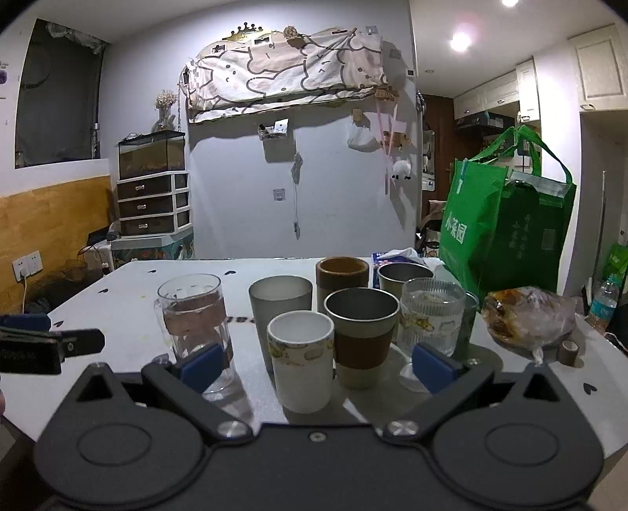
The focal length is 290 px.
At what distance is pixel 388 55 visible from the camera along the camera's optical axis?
1.06 m

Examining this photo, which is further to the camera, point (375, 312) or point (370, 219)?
point (370, 219)

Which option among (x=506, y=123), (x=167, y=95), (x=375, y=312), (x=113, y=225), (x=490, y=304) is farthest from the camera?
(x=506, y=123)

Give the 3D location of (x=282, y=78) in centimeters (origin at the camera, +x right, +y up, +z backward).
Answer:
(-17.8, 87.3, -110.2)

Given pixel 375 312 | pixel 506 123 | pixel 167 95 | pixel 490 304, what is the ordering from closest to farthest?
pixel 375 312 < pixel 490 304 < pixel 167 95 < pixel 506 123

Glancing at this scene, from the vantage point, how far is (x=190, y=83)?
1.09 meters

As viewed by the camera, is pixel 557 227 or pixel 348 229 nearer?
pixel 557 227

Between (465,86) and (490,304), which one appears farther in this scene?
(465,86)

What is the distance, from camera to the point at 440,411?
0.202 ft

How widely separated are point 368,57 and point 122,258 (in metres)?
1.45

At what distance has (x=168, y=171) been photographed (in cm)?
110.0

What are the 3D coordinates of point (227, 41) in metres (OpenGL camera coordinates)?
(-0.465, 1.135, -1.050)

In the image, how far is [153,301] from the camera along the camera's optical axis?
549 mm

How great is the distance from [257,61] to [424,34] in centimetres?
121.4

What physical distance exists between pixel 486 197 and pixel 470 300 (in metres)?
0.19

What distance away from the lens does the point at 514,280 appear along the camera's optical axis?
454 millimetres

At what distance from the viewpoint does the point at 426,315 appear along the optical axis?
27.2 cm

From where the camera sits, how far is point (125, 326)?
44.4cm

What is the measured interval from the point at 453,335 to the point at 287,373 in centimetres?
17.2

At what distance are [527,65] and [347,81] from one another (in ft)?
5.03

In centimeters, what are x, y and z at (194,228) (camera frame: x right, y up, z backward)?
(-65.4, 22.5, -139.5)

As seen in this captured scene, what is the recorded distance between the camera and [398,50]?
3.438 ft

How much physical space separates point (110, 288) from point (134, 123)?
3.663ft
